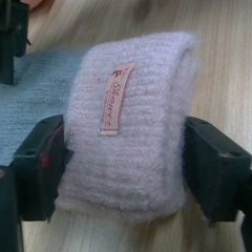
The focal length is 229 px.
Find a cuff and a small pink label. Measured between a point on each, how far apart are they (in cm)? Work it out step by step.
Cuff: at (130, 130), depth ~ 9.8 cm
Small pink label: at (112, 99), depth ~ 9.2 cm
Gap across the image ~ 1.5 cm
Depth gap = 9.8 - 9.2 = 0.6 cm
Distance = sqrt(gap across the image**2 + depth gap**2) = sqrt(1.5**2 + 0.6**2) = 1.6 cm
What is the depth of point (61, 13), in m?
0.212
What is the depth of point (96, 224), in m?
0.109
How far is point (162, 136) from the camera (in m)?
0.080
